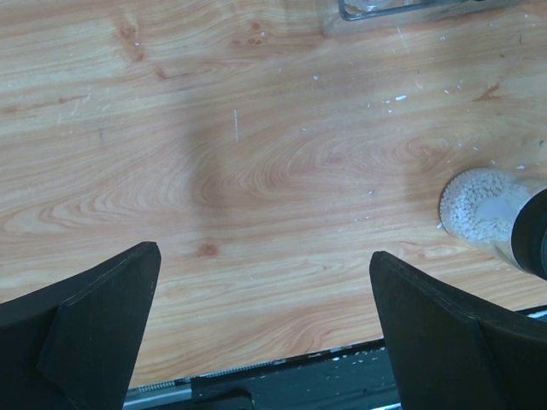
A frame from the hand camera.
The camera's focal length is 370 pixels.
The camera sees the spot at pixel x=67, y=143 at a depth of 0.28 metres.
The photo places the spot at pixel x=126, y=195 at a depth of 0.29 metres.
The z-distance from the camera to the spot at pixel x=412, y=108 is 0.30 metres.
